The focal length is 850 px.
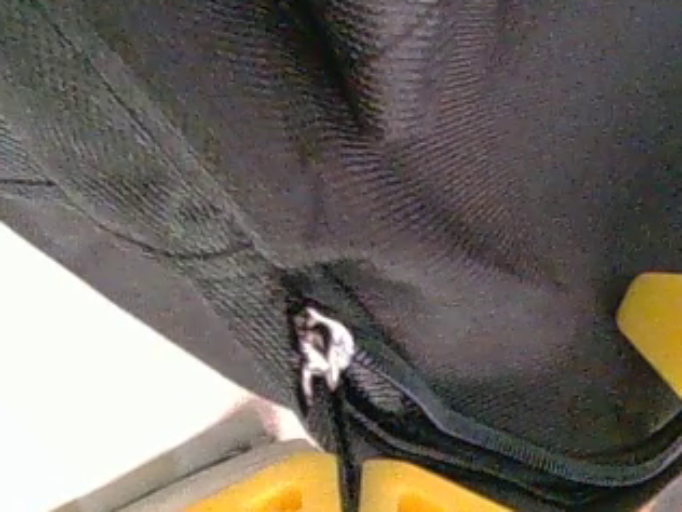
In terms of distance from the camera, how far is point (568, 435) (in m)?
0.190

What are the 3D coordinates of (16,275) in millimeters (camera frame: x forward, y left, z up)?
(197, 75, -4)

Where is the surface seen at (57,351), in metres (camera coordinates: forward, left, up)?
(0.210, 0.069, -0.023)

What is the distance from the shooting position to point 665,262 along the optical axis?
23.6cm

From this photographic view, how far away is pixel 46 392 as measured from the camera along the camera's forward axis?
21.0 centimetres

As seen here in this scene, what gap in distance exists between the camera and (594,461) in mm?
194

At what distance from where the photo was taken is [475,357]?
6.63 inches

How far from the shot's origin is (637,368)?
212 mm

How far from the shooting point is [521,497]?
0.176 meters

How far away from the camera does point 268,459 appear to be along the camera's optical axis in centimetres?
26.0

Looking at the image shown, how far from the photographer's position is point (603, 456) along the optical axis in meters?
0.197

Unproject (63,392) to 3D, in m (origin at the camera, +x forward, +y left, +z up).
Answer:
(0.213, 0.069, -0.033)
